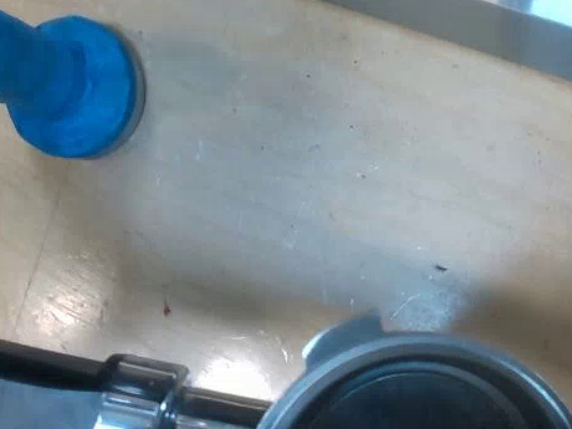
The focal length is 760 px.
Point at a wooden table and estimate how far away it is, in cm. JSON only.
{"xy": [358, 193], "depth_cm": 26.8}
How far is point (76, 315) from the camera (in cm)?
28.8
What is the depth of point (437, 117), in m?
0.263
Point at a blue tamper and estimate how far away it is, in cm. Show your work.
Pixel: (72, 86)
Opposite edges: (51, 155), (69, 15)
Size in pixels = √((69 − 51)² + (155 − 15)²) = 141 px
True size ≈ 5.0 cm
Depth = focal length × true size / size in pixels = 760 × 5.0 / 141 = 27.0 cm
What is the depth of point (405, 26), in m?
0.259
